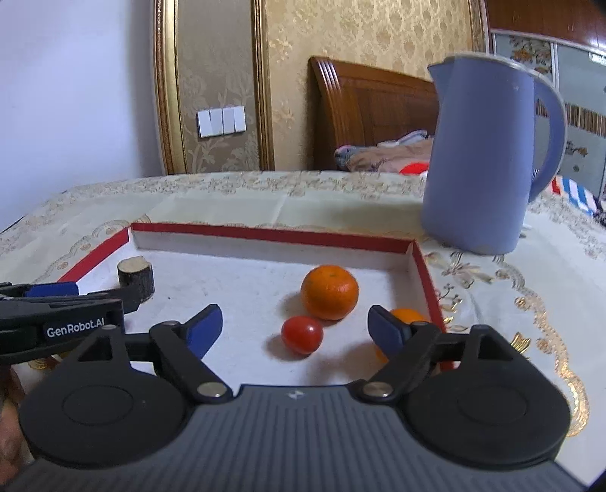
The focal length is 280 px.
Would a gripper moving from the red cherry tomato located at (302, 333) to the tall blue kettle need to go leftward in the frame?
No
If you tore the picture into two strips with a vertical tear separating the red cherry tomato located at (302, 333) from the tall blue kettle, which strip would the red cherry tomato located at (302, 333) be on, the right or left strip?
Left
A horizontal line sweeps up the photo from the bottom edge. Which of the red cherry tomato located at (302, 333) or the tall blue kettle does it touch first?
The red cherry tomato
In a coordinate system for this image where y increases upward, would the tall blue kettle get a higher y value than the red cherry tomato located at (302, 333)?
Yes
